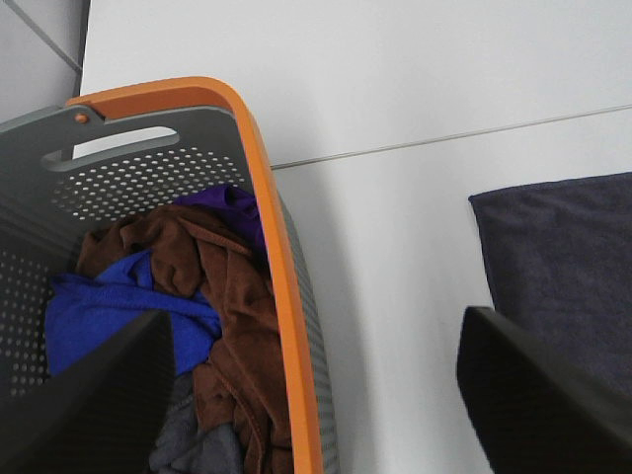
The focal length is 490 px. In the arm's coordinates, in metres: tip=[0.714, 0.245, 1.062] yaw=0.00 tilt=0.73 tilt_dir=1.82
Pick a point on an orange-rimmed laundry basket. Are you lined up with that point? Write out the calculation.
Orange-rimmed laundry basket: pixel (266, 197)
Going straight down, the gripper lands at: (388, 377)
Error right in the picture ≈ -0.061 m
Error up in the picture ≈ 0.100 m
Picture right, in the arm's axes = (cos(yaw), sin(yaw)) = (cos(0.00), sin(0.00)) = (1.000, 0.000)
Picture up, in the arm's axes = (-sin(yaw), cos(yaw)) = (0.000, 1.000)
Move = error right × picture right + error up × picture up = -0.061 × (1.000, 0.000) + 0.100 × (0.000, 1.000) = (-0.061, 0.100) m
Goal = tip + move = (0.714, 0.245) + (-0.061, 0.100) = (0.653, 0.345) m
Distance to move = √((-0.061)² + 0.100²) = 0.117 m
Lined up (within 0.02 m)? 0.117 ≥ 0.02, so no
